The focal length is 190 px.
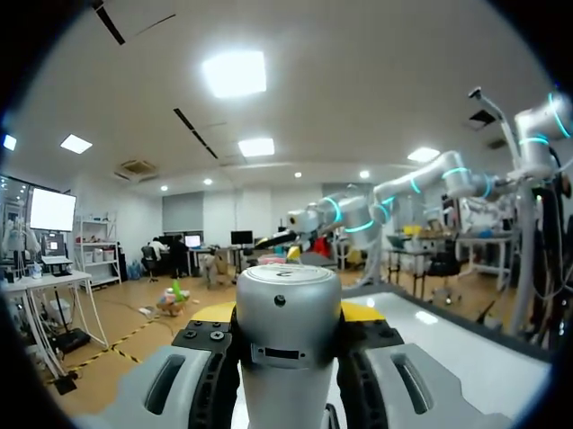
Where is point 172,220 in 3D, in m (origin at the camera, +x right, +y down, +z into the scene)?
(-3.154, 0.147, 4.595)

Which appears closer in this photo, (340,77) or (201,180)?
(340,77)

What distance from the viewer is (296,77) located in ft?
5.511

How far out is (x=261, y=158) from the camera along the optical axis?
380.6 cm

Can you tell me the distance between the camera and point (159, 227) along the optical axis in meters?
4.672

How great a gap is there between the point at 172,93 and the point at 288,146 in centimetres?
222.9

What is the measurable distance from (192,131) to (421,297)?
12.835 ft

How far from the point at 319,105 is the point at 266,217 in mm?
3241

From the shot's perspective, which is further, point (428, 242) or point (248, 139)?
point (428, 242)

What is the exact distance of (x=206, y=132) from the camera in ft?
8.463

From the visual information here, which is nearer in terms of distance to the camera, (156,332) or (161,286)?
(156,332)

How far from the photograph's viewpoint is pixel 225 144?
305.5cm

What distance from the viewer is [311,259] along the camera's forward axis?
2042mm

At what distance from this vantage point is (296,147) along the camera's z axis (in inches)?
135.54

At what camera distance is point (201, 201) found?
476.0 centimetres

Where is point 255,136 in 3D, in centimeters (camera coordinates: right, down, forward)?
(-50.4, -128.5, 291.9)

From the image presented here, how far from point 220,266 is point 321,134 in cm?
302.9

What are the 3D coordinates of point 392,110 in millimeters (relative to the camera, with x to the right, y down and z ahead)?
(1491, -1507, 2112)

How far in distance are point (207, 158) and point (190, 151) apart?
1.582 feet

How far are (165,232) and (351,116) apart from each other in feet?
16.879

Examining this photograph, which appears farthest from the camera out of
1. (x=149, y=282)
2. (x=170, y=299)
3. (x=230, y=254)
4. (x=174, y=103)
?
(x=230, y=254)

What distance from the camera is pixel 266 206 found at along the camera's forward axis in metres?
4.949

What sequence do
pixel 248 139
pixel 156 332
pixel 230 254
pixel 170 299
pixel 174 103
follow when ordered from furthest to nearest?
pixel 230 254 → pixel 248 139 → pixel 170 299 → pixel 174 103 → pixel 156 332
